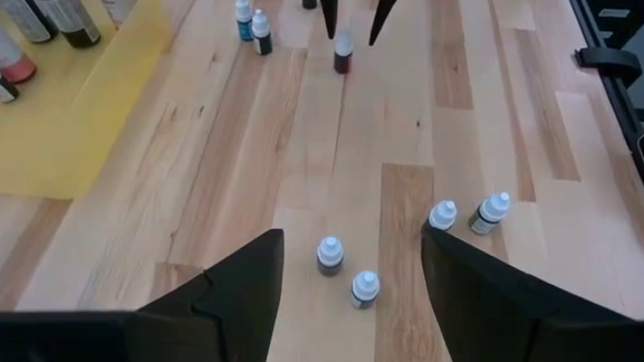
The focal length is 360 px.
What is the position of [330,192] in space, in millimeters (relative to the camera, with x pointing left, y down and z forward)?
(-8, 10, 313)

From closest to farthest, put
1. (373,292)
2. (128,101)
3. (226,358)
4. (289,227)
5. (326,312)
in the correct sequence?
1. (226,358)
2. (373,292)
3. (326,312)
4. (289,227)
5. (128,101)

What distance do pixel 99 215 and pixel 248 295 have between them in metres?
0.29

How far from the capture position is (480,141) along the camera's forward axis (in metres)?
0.34

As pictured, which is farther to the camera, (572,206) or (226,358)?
(572,206)

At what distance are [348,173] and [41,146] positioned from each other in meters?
0.29

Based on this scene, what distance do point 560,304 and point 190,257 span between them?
26.7cm

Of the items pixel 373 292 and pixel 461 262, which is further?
pixel 373 292

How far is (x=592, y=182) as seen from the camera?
1.048ft

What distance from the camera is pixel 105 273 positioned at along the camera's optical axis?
0.28 m

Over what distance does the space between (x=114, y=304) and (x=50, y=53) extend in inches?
12.43

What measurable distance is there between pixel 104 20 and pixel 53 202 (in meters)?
0.25

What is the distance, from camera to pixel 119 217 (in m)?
0.30

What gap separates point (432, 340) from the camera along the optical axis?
0.825 feet

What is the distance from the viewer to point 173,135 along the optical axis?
13.60 inches

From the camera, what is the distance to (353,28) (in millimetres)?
432

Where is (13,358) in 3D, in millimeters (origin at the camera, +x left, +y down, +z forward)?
(31, 18, 35)

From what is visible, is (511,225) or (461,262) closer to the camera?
(461,262)

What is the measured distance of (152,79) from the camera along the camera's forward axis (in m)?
0.39

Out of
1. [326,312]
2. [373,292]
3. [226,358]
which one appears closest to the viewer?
[226,358]

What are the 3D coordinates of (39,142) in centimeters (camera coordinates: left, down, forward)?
(26.8, -3.7, 34.0)

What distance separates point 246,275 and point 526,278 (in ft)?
0.19

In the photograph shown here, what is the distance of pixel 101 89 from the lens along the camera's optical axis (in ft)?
1.01
